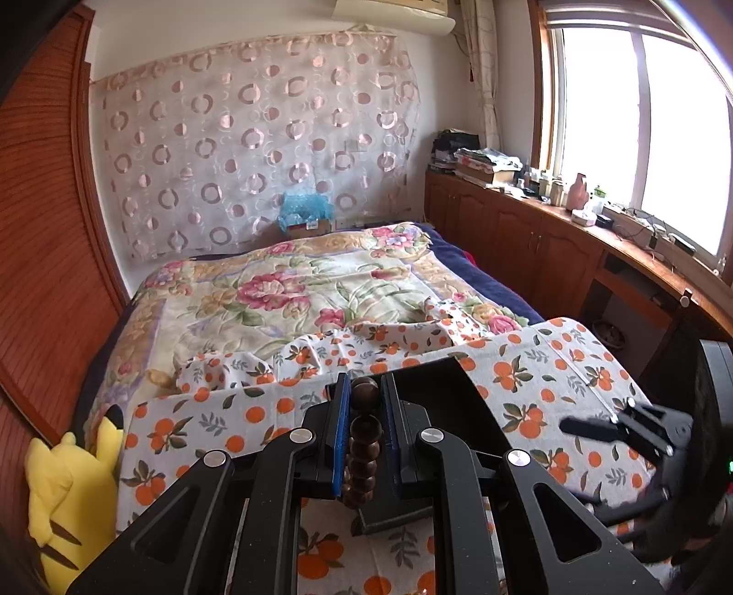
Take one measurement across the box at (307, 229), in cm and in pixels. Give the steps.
Physical size ≈ 29.9 cm
Edges: (287, 234), (331, 224)
Size in pixels = sqrt((331 - 287)^2 + (234 - 224)^2) = 45 px
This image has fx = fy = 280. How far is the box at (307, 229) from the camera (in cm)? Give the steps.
Distance from the camera = focal length * physical size / size in pixels = 280 * 29.9 / 45 = 186.0 cm
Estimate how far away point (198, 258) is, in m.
1.209
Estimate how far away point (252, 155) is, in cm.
155.4
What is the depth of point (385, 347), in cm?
74.0
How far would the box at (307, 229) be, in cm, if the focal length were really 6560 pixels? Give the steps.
Distance from the camera = focal length * physical size / size in pixels = 6560 * 29.9 / 45 = 4358.8 cm
